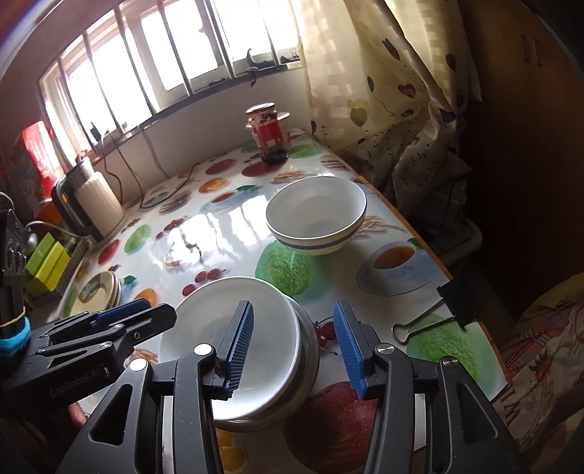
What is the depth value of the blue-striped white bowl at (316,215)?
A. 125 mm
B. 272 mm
B. 272 mm
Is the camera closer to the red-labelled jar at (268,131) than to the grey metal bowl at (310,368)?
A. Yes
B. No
B. No
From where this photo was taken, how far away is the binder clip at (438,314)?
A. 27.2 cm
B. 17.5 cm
B. 17.5 cm
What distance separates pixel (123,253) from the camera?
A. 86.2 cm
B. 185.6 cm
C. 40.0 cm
C. 40.0 cm
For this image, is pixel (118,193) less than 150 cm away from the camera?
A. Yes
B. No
A. Yes
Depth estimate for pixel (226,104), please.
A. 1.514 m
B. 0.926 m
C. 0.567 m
C. 0.567 m
